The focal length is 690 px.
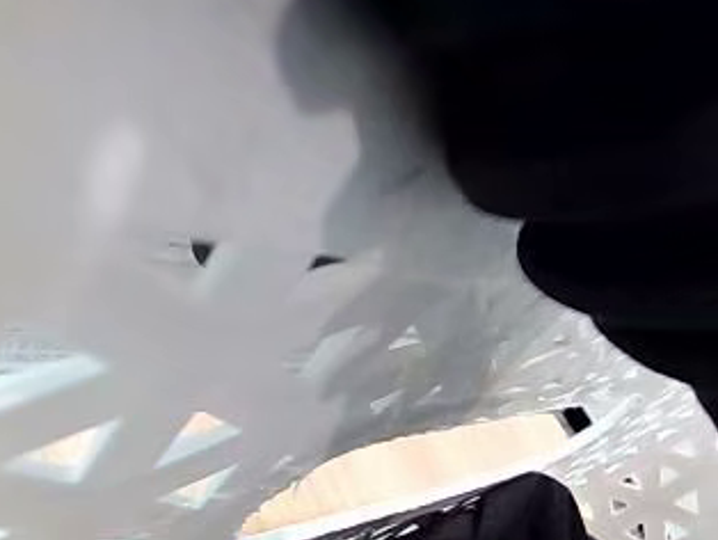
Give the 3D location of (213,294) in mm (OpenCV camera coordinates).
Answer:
(-13, 2, 64)

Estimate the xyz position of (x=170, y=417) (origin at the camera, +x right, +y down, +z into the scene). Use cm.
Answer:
(-2.0, 1.6, 7.3)

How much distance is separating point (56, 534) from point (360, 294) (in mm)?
46

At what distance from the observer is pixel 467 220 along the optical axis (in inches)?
2.96

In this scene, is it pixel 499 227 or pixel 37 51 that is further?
pixel 499 227

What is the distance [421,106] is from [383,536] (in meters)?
0.118

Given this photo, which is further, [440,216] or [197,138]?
[440,216]

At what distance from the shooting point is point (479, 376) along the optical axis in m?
0.110

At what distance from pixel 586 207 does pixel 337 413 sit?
47 mm

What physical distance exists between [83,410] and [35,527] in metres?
0.021

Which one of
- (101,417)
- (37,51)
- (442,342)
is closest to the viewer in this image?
(37,51)

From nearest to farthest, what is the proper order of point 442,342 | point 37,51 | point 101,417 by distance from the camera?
point 37,51
point 101,417
point 442,342

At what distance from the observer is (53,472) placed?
7.0 centimetres

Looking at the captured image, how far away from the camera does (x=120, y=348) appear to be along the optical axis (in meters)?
0.062

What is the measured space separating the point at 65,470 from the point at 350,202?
0.041 m

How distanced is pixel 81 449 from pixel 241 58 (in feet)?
0.143

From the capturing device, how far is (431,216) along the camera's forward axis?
7.1 cm

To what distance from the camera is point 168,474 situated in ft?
0.268

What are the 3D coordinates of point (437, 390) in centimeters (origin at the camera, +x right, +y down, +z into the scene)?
(1.2, 1.9, 10.6)

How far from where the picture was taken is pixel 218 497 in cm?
9.4

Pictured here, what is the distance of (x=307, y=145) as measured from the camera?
0.057 metres

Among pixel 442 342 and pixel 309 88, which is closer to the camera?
pixel 309 88

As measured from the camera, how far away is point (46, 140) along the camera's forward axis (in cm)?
4.6
